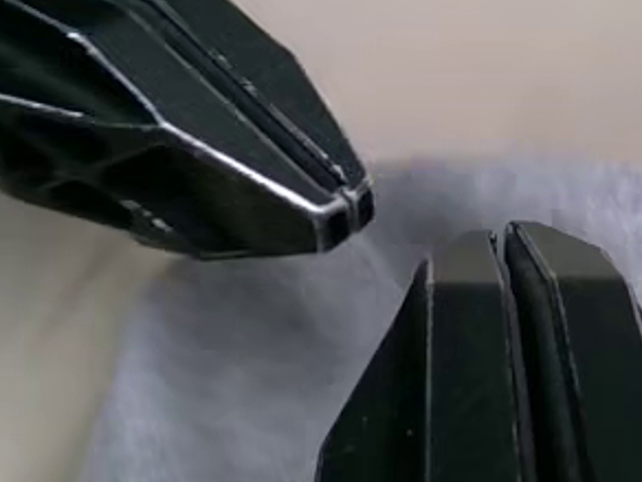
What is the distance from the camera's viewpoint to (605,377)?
0.06m

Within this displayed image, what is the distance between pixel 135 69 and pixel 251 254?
0.03m

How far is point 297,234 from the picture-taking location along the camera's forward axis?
0.315 ft

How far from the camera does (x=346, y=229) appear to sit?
94 mm

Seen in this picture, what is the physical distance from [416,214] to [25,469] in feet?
0.26

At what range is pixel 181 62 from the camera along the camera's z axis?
101mm

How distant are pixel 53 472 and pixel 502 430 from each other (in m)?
0.10

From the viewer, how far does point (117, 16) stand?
10.3 cm

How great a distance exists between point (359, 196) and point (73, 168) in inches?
1.61

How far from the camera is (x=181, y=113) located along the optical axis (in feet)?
0.32

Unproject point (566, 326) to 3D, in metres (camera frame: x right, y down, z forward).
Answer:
(0.020, 0.007, 0.067)

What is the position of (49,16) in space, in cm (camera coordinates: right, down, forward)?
(-3.0, -2.5, 10.3)

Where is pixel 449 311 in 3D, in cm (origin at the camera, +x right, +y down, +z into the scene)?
(1.1, 0.6, 7.3)

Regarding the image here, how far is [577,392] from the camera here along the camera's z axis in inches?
2.43

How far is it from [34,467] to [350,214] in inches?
3.36

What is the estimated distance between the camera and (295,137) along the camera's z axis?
96 mm

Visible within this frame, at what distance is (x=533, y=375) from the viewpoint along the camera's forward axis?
68mm
